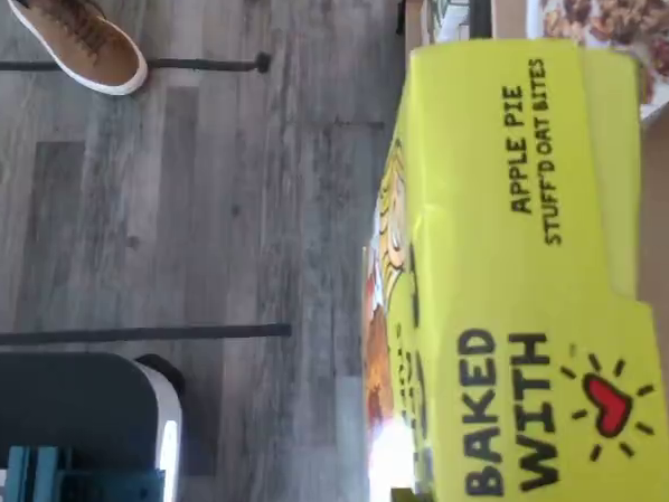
Prompt: distance camera the spot at x=131, y=162
Response: 1.134m.

Prompt: Now find how far the spot at x=292, y=293 is from the spot at x=131, y=162.
Response: 0.352m.

Prompt: If you stretched a string from the spot at x=105, y=266 straight to the spot at x=356, y=2, how long would it be?
Response: 0.630m.

Prompt: What is the distance between the camera and the spot at x=356, y=2?
Response: 1.213m.

